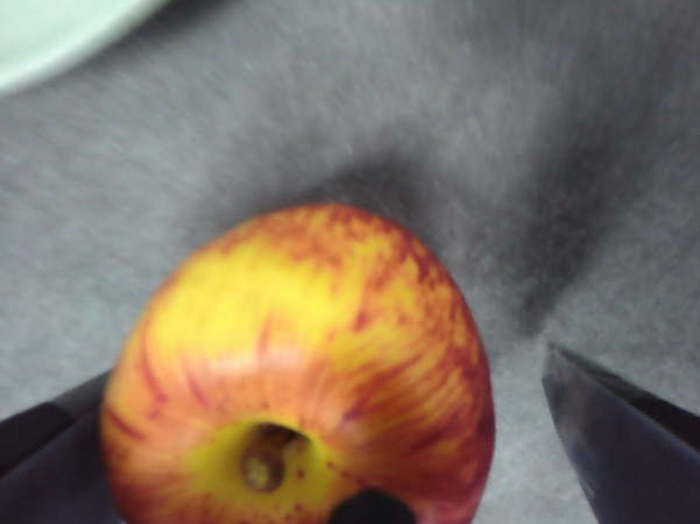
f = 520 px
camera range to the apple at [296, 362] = 74 mm
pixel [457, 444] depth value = 80 mm
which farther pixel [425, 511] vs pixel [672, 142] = Pixel [672, 142]
